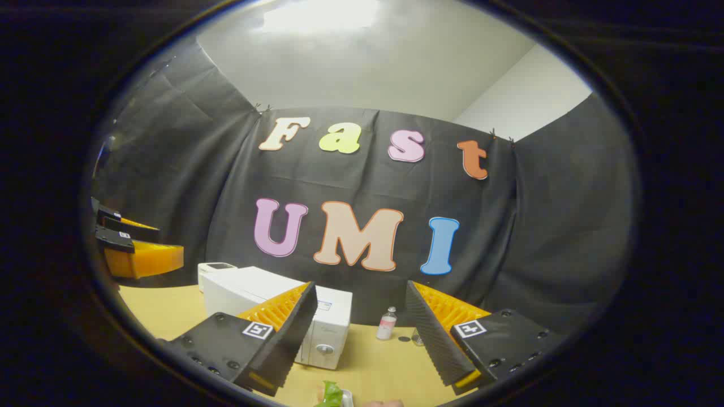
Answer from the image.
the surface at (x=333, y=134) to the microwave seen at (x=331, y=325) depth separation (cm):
60
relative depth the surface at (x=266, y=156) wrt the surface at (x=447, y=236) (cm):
13
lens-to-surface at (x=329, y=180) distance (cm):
84
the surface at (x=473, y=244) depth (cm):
74
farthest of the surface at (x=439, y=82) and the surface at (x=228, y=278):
surface at (x=439, y=82)
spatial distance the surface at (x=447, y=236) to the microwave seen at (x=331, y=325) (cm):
65
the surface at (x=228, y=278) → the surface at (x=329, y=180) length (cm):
64
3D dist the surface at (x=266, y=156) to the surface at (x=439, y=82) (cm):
204
